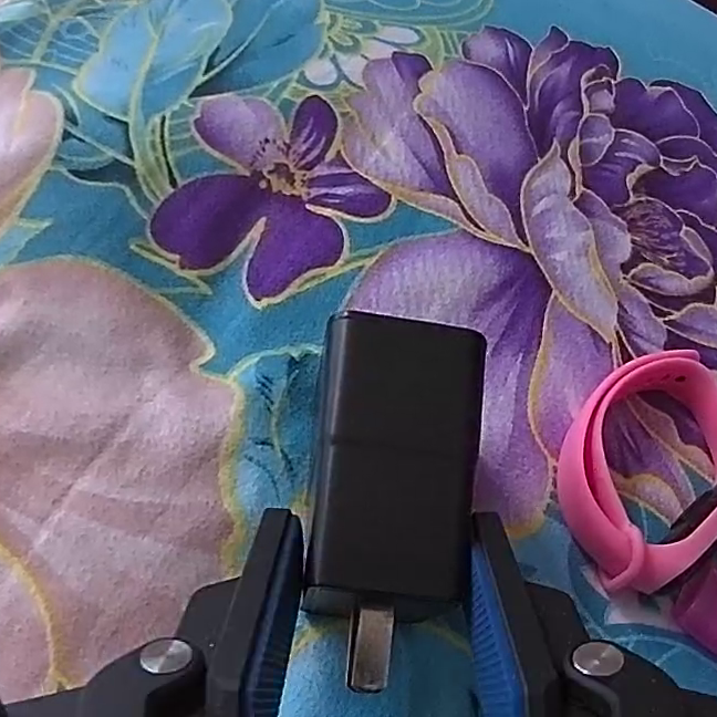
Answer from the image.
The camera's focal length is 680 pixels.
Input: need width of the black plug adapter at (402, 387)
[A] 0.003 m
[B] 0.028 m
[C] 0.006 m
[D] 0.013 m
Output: B
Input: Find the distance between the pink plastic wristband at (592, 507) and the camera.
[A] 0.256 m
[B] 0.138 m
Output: B
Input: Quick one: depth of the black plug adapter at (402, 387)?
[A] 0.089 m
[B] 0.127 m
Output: B
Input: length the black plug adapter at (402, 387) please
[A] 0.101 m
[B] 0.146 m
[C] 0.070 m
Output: C
